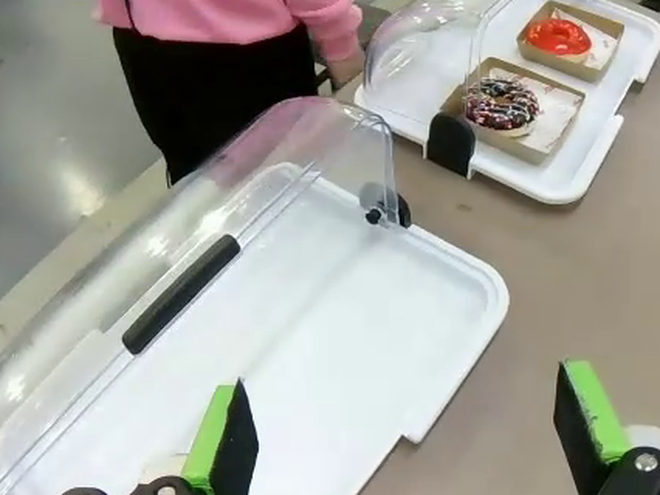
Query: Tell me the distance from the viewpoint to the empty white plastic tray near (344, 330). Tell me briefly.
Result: About 0.517 m from the camera.
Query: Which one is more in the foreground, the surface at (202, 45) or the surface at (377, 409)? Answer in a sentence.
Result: The nearer one is the surface at (377, 409).
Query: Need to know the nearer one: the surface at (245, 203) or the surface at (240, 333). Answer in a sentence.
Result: The surface at (245, 203) is closer to the camera.
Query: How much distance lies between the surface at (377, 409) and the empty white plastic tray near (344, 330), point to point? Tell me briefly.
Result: Just about 0.083 m.
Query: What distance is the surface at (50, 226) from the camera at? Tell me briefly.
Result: 1.886 m from the camera.
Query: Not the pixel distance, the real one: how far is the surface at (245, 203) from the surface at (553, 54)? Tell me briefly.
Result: Roughly 0.521 m.
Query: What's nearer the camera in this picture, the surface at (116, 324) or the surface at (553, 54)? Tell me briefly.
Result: Looks like the surface at (116, 324).
